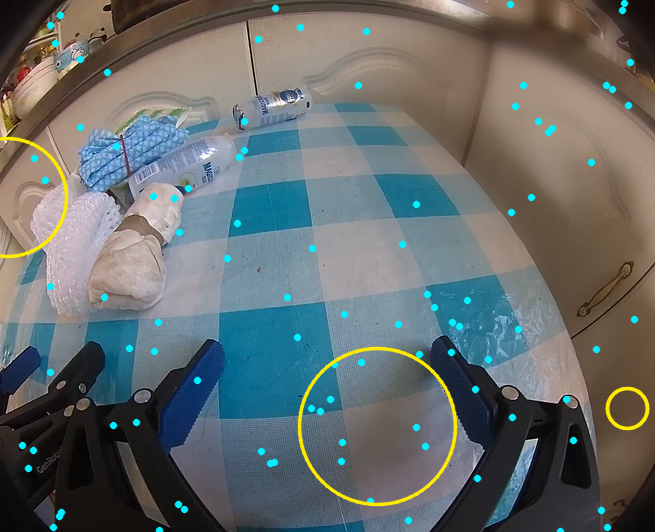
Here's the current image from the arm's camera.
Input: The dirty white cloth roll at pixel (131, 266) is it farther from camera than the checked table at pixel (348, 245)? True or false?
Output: false
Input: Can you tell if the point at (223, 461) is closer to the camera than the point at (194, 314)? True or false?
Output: true
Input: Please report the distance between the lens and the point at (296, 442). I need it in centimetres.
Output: ~8.8 cm
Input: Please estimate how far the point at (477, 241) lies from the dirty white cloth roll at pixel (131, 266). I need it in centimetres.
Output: ~21.4 cm
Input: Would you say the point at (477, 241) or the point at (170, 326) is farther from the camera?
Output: the point at (477, 241)
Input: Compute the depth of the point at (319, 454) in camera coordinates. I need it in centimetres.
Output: ~8.5 cm
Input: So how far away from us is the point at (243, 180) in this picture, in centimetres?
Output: ~19.4 cm
